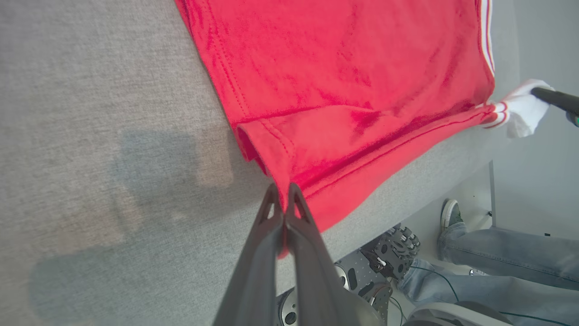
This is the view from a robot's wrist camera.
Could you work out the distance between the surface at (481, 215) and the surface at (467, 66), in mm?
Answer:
1247 mm.
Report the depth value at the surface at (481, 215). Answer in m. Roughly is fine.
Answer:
1.16 m.
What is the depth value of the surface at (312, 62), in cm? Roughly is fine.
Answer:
17 cm.
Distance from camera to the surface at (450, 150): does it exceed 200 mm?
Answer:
Yep.
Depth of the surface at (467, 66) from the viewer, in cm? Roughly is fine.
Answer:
30 cm.
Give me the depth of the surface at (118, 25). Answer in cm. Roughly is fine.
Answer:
12 cm.
